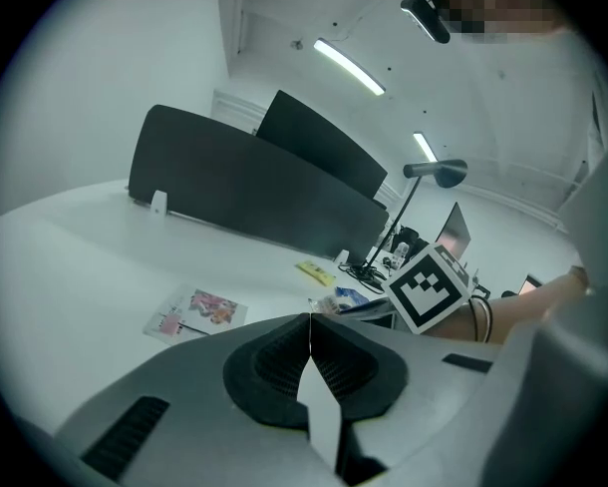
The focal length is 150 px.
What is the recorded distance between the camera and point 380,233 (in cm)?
55.0

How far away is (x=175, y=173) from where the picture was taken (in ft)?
0.897

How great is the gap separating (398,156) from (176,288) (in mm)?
4798

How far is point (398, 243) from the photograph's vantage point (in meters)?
2.037

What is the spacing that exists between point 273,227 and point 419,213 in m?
4.378

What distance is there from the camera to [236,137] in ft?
0.933

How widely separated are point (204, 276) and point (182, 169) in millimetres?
267

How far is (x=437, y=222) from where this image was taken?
2.964m

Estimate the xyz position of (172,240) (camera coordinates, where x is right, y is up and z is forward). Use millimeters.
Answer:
(-256, 5, 242)

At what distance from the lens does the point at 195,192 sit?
12.20 inches

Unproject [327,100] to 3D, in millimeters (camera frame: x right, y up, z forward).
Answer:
(470, 3008, 2396)

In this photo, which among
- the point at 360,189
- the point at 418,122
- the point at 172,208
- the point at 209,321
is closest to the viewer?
the point at 209,321

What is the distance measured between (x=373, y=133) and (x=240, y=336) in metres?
4.273

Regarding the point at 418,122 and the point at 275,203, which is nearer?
the point at 275,203

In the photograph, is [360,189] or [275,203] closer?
[275,203]

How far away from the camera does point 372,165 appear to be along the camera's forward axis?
600 mm

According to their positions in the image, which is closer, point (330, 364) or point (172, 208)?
point (330, 364)

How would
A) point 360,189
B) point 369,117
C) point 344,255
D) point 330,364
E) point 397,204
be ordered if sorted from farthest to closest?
1. point 397,204
2. point 369,117
3. point 360,189
4. point 344,255
5. point 330,364

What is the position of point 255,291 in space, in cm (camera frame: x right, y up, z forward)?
(-7.9, -7.9, 23.5)

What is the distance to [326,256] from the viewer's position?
20.97 inches

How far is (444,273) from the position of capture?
4.08 inches

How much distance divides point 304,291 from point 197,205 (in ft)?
1.077

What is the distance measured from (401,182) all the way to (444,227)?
4173mm
